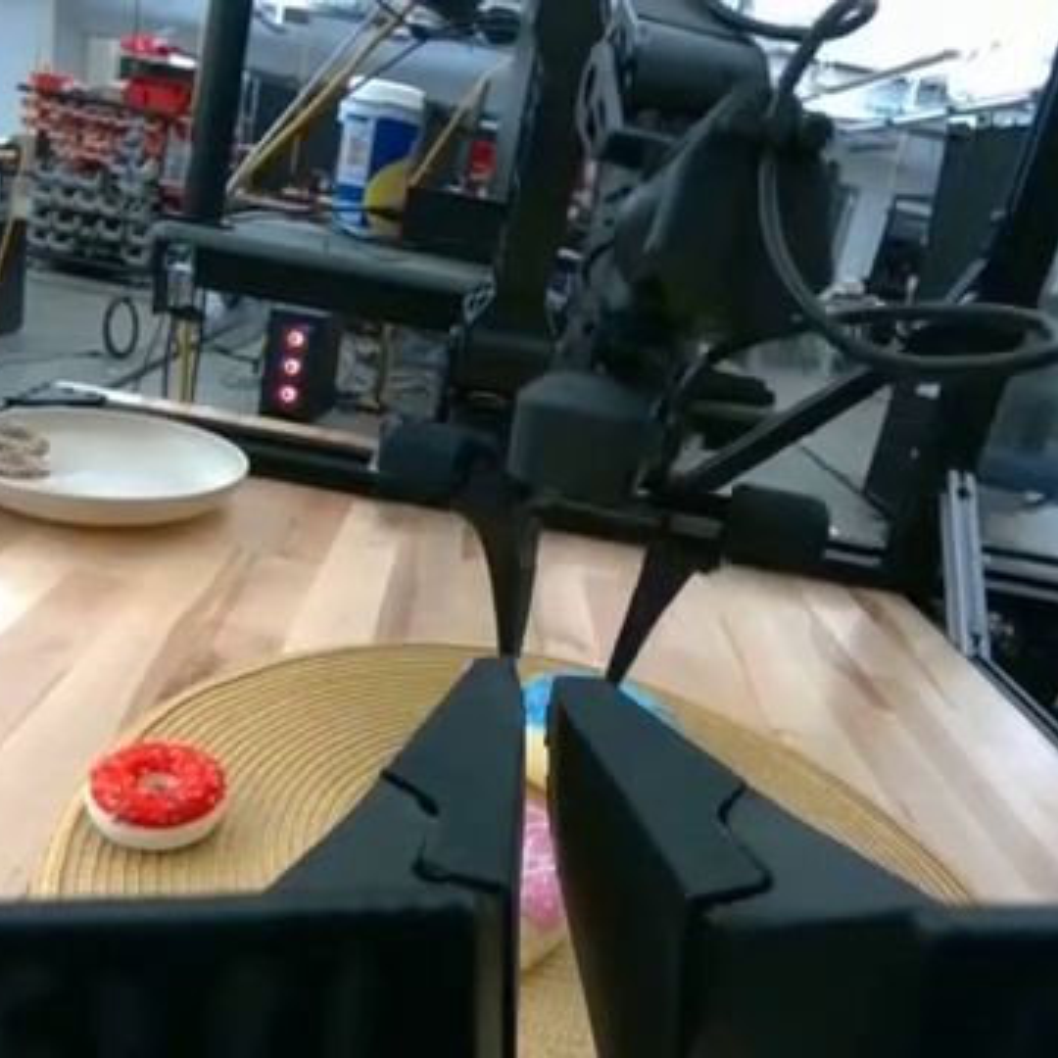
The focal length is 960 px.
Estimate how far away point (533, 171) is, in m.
0.64
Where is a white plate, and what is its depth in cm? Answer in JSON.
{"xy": [145, 471], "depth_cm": 69.0}
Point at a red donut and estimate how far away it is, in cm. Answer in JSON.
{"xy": [160, 783], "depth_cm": 33.6}
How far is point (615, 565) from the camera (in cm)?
71.6
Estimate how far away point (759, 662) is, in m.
0.57
